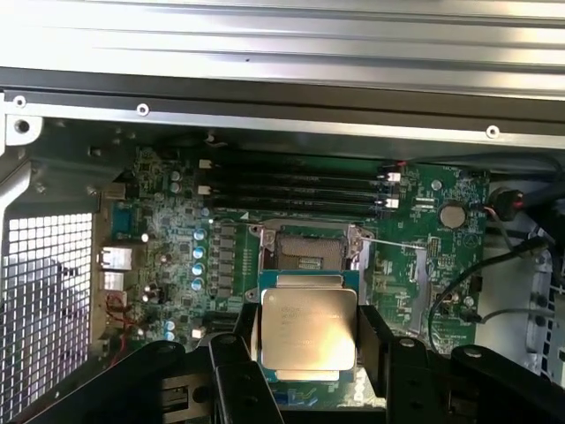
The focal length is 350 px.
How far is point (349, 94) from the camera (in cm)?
13.3
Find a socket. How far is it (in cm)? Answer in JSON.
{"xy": [307, 252], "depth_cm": 28.7}
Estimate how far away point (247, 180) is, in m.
0.285
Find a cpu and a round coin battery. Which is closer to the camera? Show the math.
Cpu: pixel (307, 329), depth ≈ 14.1 cm
Round coin battery: pixel (453, 215), depth ≈ 28.2 cm
Compare the depths: 14.1 < 28.2
Answer: cpu
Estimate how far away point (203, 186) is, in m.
0.271
